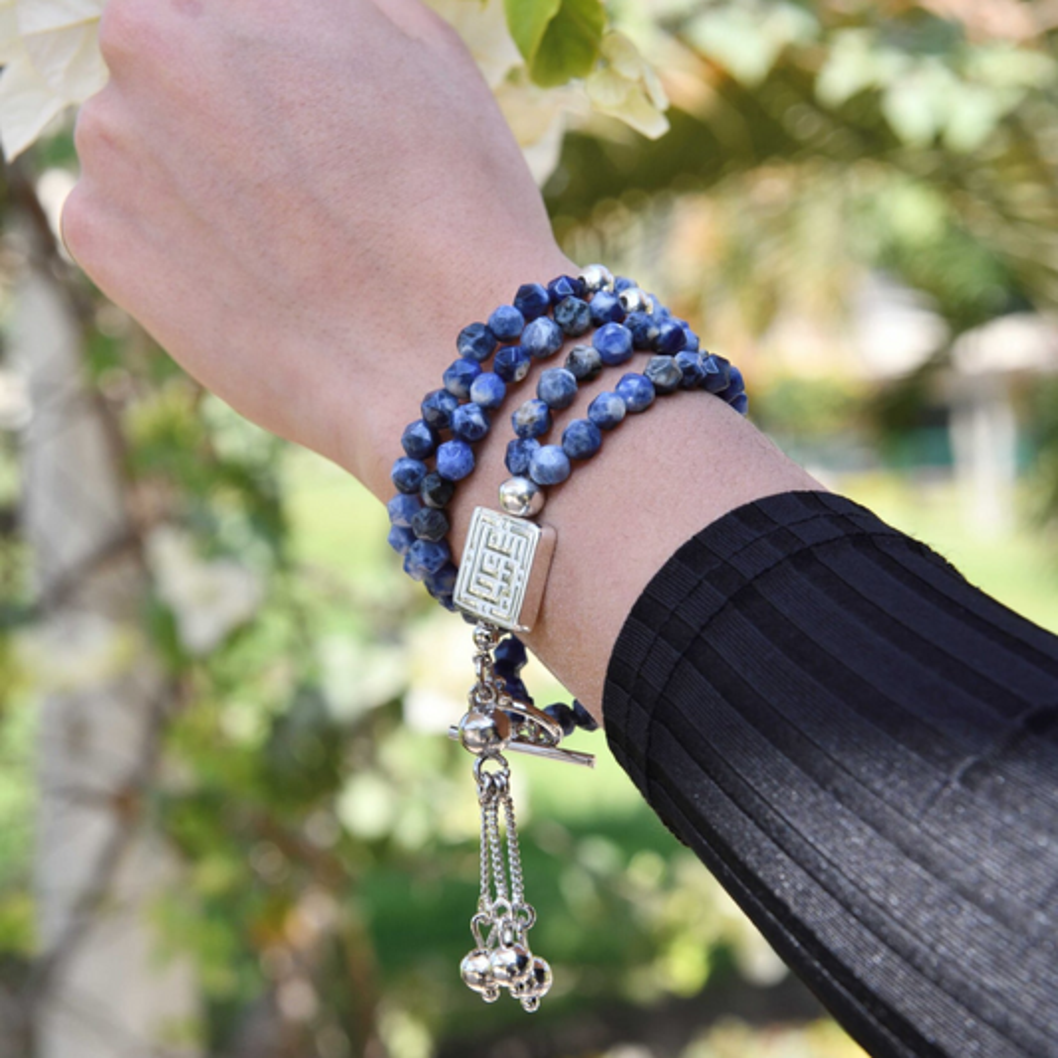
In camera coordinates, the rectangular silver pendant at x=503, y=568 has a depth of 32.3 cm.
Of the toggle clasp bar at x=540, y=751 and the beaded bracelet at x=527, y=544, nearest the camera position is the beaded bracelet.
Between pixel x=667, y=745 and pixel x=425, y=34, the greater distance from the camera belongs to pixel x=425, y=34.
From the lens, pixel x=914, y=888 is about 27.4 cm away.
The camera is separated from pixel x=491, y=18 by 39.2 cm.
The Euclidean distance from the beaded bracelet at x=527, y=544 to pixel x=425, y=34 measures 12.0 cm.
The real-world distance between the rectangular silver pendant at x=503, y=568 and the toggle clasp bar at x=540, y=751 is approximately 6.0 cm.
